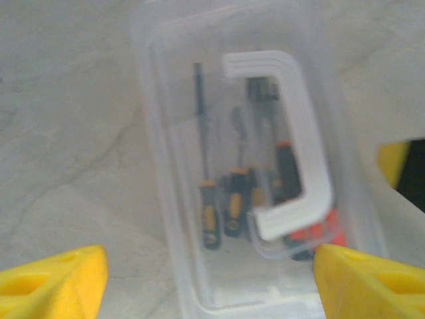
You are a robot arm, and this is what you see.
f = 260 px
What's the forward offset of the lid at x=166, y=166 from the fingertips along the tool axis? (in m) 0.209 m
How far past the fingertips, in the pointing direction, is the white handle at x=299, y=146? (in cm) 9.7 cm
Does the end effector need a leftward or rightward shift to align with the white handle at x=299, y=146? Right
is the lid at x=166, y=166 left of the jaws Yes
